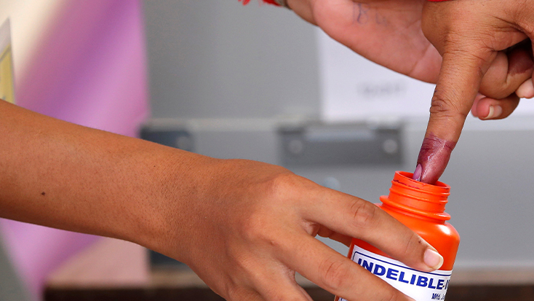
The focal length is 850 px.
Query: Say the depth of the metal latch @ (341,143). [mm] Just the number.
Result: 702
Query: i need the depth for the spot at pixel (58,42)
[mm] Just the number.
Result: 761
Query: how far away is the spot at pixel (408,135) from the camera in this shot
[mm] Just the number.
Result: 688
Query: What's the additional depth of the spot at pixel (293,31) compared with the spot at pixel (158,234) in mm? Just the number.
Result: 322
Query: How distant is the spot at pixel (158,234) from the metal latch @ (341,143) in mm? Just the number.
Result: 346
